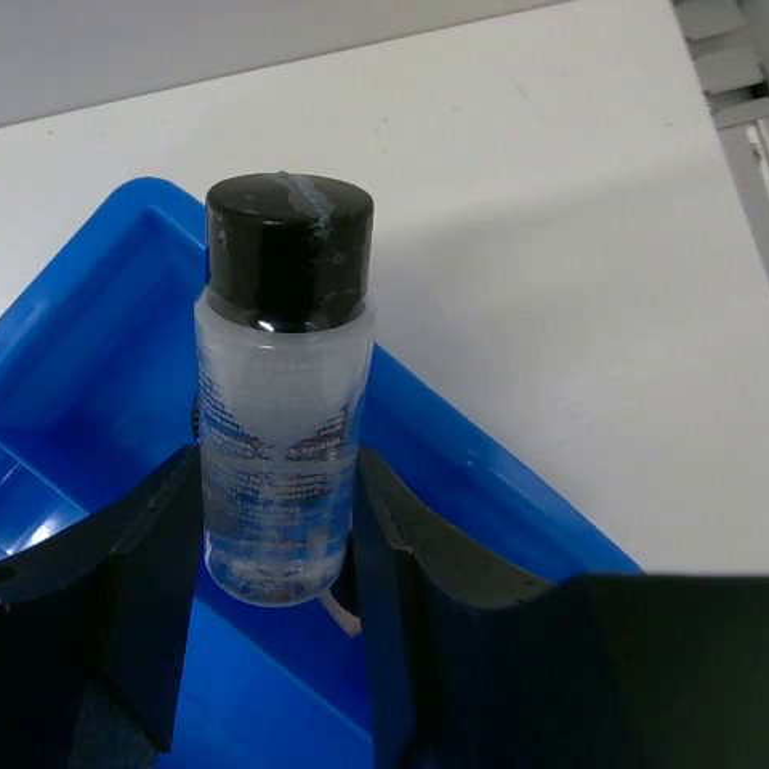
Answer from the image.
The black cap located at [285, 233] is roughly 0.027 m across.
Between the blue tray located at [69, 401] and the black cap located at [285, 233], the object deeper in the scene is the blue tray.
